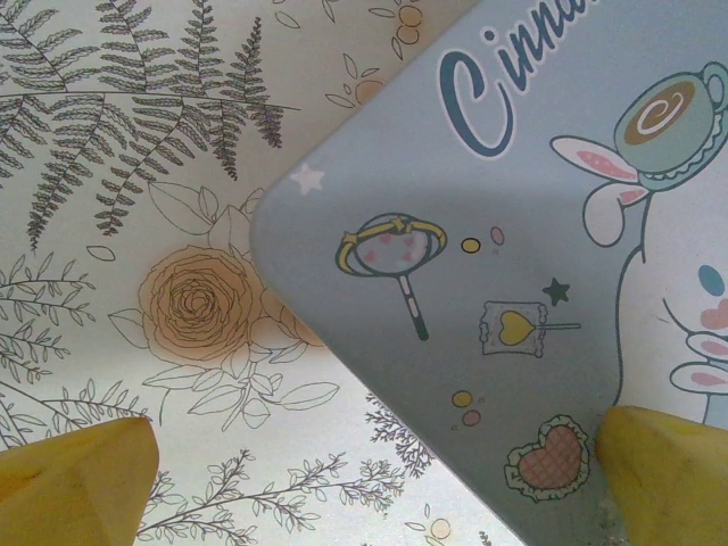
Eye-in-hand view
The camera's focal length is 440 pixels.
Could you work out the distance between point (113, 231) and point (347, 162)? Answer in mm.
They're about 100 millimetres apart.
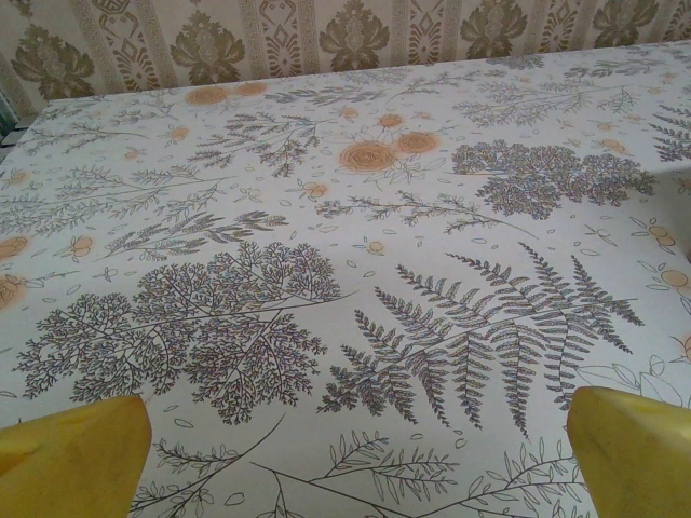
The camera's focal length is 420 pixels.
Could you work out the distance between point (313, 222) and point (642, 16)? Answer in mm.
They're about 439 millimetres apart.
